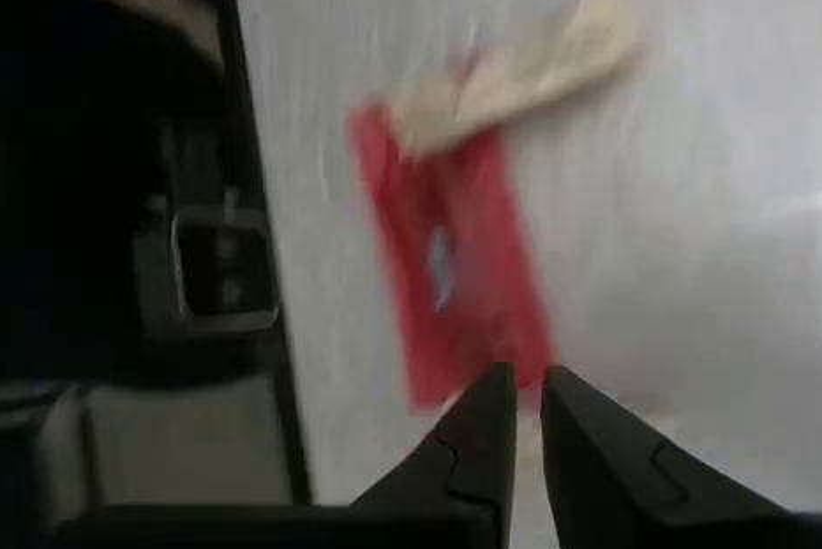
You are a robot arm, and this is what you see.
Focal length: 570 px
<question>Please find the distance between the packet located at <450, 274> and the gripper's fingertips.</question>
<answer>0.093 m.</answer>
